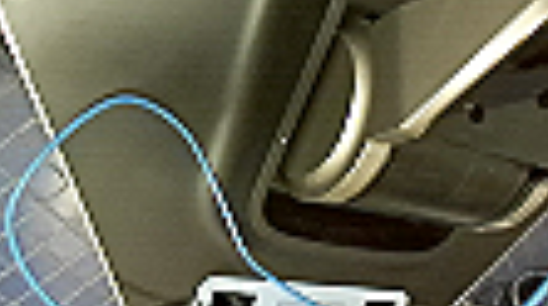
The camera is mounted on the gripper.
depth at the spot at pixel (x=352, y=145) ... 26.0 cm
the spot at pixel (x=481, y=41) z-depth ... 21.2 cm
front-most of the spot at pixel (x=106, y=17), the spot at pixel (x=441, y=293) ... The spot at pixel (x=106, y=17)
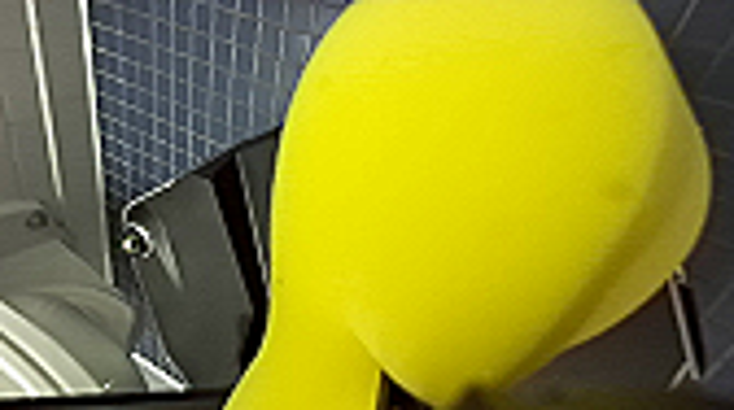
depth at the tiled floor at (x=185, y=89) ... 81.1 cm
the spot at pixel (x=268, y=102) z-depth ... 72.4 cm
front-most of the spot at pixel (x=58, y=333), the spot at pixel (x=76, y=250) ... The spot at pixel (x=58, y=333)
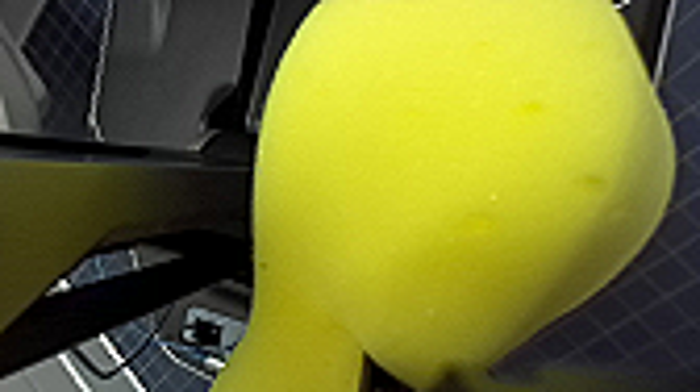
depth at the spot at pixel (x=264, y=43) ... 46.6 cm
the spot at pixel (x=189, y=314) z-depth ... 45.1 cm
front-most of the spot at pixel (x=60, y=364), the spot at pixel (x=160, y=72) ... The spot at pixel (x=160, y=72)
